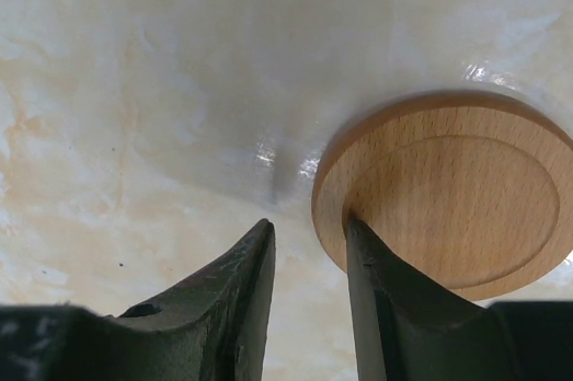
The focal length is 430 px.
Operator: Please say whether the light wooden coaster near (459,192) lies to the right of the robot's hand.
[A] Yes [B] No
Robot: [A]
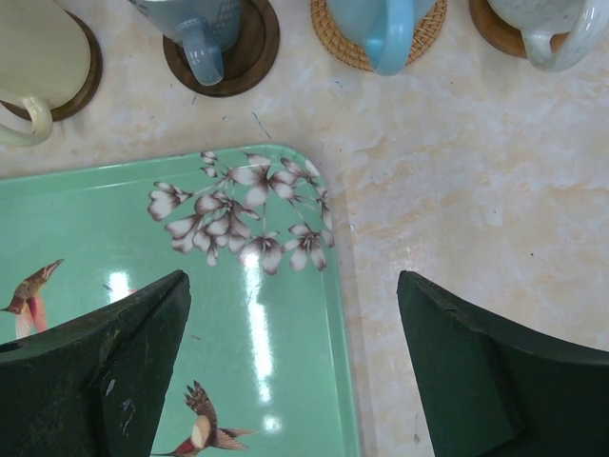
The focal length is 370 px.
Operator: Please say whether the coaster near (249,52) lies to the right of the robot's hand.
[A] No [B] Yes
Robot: [A]
